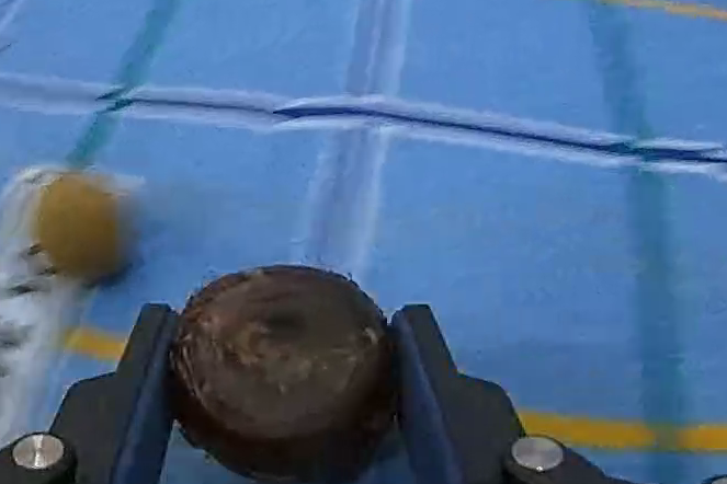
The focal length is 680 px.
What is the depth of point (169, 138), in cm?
19.3
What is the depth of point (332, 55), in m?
0.206
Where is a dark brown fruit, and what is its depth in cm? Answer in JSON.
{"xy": [282, 357], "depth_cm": 10.5}
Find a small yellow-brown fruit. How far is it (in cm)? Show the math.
Pixel: (81, 225)
Edges: (80, 172), (80, 279)
Apparent span = 279 - 172 = 107 px
Physical span ~ 2.6 cm
Depth = focal length * physical span / apparent span = 680 * 2.6 / 107 = 16.5 cm
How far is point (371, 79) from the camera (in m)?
0.195
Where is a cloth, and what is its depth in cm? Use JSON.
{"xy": [616, 71], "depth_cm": 18.9}
